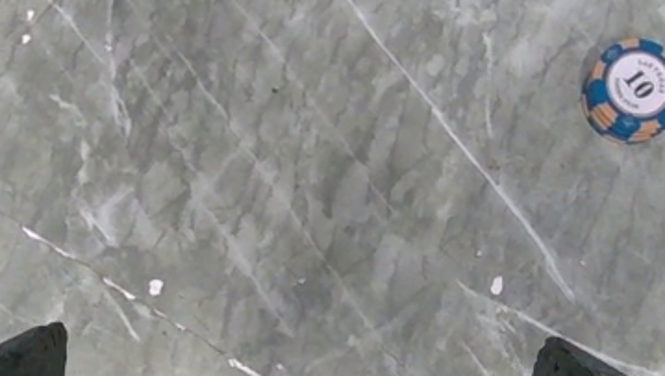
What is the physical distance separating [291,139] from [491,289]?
0.106m

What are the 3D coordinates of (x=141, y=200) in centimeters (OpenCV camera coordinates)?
(-8.0, 0.6, 33.8)

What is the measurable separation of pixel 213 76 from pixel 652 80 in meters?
0.186

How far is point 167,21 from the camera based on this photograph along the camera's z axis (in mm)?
353

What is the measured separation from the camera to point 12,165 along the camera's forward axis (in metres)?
0.339

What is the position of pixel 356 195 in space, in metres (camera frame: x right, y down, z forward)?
(0.010, 0.004, 0.341)

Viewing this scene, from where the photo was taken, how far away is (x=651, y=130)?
0.340 m

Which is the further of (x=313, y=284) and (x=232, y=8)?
(x=232, y=8)

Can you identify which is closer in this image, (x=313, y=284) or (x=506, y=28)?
(x=313, y=284)

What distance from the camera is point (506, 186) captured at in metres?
0.344

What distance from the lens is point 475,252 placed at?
338 millimetres

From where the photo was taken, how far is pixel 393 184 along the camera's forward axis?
34.2 cm

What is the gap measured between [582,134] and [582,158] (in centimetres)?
1.1

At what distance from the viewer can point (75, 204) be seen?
33.7 cm

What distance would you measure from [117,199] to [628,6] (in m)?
0.238

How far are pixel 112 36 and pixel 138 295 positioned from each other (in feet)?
0.370

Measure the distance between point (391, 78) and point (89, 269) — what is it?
0.152 m

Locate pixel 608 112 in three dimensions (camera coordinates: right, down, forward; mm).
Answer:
(115, -31, 338)

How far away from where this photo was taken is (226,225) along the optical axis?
337mm

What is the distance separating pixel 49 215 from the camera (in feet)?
1.100
